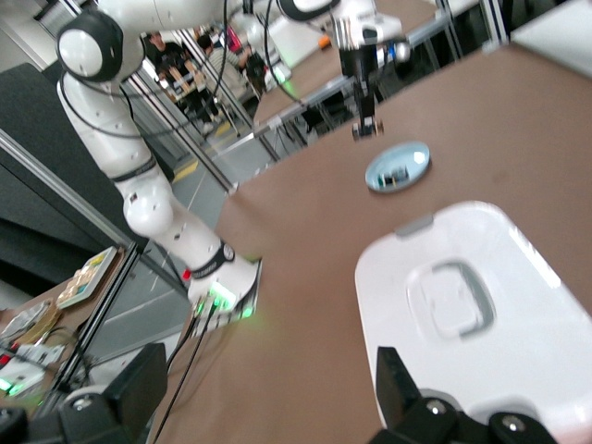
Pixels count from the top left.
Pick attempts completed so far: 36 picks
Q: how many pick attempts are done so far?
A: 36 picks
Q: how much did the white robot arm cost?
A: Can't tell the robot arm's price from a photo.
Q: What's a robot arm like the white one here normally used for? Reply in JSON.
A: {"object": "robot arm", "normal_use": "moving and handling objects in automated tasks"}
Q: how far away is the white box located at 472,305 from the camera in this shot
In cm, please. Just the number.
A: 44.8
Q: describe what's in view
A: A white jointed robot arm stands at a brown table holding a light blue oval item and a large white plastic object with rounded corners, with dark gripper parts at the bottom edge and people in the background.
